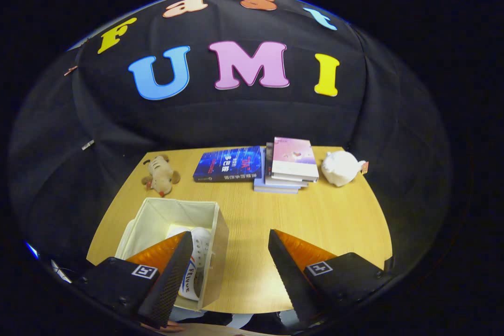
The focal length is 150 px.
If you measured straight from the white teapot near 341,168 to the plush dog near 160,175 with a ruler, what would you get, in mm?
709 mm
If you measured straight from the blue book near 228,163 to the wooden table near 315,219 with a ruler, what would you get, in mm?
394 mm
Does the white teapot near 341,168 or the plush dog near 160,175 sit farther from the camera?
The plush dog
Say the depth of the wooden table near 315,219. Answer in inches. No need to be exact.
17 in
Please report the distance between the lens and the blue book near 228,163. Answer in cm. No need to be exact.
60 cm
